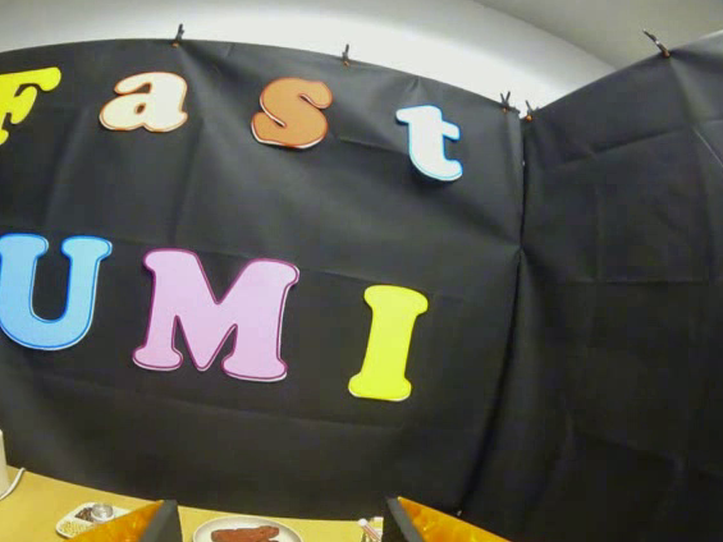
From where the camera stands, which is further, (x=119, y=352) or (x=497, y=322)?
(x=497, y=322)

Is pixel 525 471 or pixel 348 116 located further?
pixel 348 116

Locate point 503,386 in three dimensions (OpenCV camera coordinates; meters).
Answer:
(0.382, 0.329, 1.019)

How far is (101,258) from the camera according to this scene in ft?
2.727

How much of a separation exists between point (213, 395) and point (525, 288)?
86.8 cm

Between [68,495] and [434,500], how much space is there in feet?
2.935

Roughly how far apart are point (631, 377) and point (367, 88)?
3.538ft

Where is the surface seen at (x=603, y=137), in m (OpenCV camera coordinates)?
(0.670, -0.441, 0.956)

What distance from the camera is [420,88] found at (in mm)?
1190

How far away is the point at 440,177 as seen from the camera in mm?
1131

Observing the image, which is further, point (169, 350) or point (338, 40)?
point (338, 40)

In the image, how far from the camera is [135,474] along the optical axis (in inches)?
29.31

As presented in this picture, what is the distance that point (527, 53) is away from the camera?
4.867 feet

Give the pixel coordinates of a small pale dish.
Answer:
(91, 520)

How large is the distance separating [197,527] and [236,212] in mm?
787

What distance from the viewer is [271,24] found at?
1.168 metres

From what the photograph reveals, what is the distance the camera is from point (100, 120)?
0.897 metres

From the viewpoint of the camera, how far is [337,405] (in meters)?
0.908
